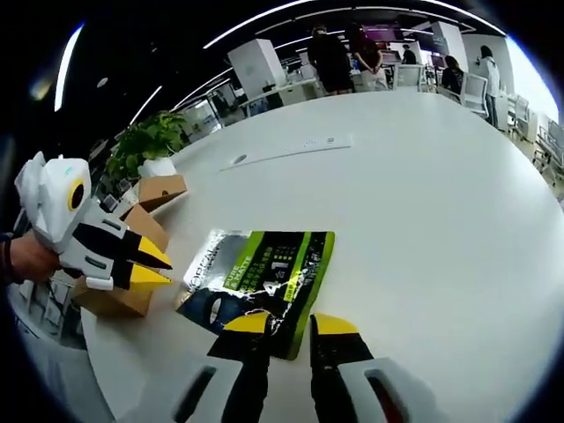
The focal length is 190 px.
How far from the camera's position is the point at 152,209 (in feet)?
1.121

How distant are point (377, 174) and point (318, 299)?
0.165 meters

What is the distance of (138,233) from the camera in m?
0.210

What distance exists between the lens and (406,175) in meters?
0.188

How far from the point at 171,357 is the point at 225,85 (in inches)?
251.98

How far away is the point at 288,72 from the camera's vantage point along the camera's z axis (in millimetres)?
4106

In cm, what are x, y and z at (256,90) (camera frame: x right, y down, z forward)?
(-92.6, -388.0, 423.7)

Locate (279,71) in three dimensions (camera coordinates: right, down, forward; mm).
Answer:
(-274, -4456, 4012)

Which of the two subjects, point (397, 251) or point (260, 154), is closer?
point (397, 251)

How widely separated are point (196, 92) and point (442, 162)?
6628mm

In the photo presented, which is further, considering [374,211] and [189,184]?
[189,184]

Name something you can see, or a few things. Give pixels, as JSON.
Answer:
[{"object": "shoe box", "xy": [129, 301]}]

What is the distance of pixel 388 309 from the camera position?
10.8 cm

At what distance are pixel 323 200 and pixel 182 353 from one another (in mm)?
226

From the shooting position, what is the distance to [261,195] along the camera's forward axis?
0.263 meters

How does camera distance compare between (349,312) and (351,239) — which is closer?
(349,312)

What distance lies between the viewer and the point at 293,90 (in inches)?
94.41

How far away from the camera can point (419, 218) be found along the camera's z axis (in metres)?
0.145
